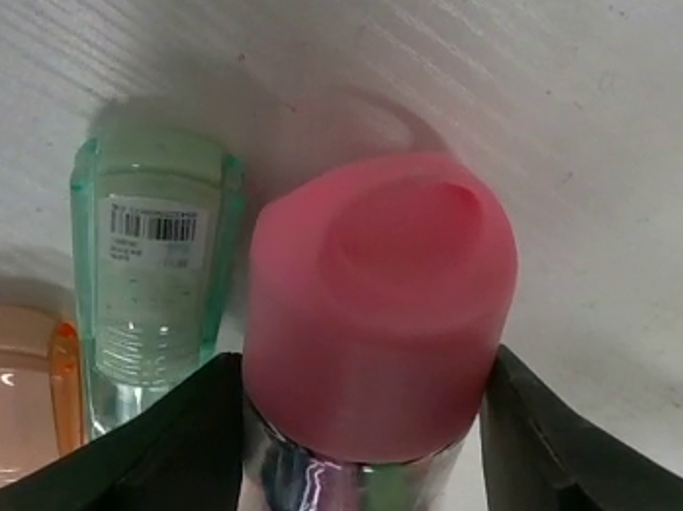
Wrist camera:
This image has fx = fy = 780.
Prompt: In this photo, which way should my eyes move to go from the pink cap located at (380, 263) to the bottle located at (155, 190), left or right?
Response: left

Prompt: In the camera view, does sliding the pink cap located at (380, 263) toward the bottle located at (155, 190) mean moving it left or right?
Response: left

